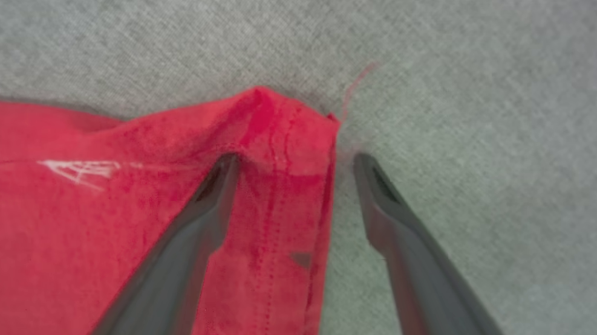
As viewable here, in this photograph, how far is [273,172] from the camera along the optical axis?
0.097m

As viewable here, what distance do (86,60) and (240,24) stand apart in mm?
44

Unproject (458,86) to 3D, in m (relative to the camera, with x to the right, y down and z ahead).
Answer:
(0.051, -0.026, 0.093)

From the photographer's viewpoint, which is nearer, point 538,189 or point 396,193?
point 396,193

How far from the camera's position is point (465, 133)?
0.323 feet

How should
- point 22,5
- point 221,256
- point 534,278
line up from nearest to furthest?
1. point 22,5
2. point 221,256
3. point 534,278

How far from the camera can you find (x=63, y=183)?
88 millimetres

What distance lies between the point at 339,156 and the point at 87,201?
0.082 meters

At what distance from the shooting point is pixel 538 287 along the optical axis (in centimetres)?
13.0

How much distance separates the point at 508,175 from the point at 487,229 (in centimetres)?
2.2

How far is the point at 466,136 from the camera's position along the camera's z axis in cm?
9.9

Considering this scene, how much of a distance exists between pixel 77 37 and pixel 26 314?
0.331ft

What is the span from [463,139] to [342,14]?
57mm

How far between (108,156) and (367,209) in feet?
0.255

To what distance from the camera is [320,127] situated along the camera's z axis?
8.9 cm

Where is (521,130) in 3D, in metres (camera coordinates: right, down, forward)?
(0.077, -0.013, 0.101)

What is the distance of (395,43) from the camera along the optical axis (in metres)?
0.086

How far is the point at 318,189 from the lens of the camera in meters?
0.101

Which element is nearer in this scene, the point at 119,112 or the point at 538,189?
the point at 119,112

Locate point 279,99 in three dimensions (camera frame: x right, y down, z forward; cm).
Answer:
(-0.6, -2.0, 8.6)

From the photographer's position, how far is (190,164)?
0.093 m

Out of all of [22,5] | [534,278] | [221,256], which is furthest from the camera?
[534,278]

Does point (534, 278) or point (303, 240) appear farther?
point (534, 278)
